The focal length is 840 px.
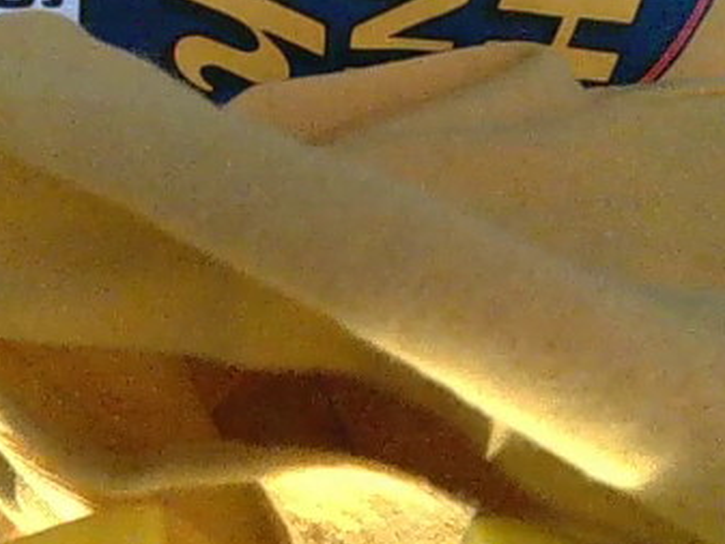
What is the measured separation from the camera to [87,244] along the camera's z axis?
3.24 inches

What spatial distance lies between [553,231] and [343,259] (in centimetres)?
4.0

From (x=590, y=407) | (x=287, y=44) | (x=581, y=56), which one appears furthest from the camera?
(x=581, y=56)

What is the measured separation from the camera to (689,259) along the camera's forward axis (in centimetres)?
10.4

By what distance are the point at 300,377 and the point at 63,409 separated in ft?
0.085

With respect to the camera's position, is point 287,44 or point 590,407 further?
point 287,44

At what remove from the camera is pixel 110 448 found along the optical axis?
0.297 feet

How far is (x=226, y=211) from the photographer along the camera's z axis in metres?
0.074

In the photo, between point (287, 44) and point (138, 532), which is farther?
point (287, 44)

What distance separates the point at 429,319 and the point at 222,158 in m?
0.024

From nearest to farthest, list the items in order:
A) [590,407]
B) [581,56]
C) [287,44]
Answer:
1. [590,407]
2. [287,44]
3. [581,56]

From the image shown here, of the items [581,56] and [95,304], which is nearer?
[95,304]

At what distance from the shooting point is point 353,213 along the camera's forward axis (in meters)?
0.074

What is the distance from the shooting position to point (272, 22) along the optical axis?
15.0cm

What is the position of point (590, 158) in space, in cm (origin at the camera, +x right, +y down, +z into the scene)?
(2.9, -1.5, 10.9)

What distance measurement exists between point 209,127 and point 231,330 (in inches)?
0.80

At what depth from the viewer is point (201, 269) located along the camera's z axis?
8.3 centimetres

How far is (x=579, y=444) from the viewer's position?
0.071m

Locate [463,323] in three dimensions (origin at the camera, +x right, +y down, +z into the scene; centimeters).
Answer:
(0.8, 0.4, 7.1)

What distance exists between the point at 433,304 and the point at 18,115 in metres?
0.043

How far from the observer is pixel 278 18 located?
0.492 ft

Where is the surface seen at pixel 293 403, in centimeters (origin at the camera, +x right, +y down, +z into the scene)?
(-0.8, 1.4, 9.1)
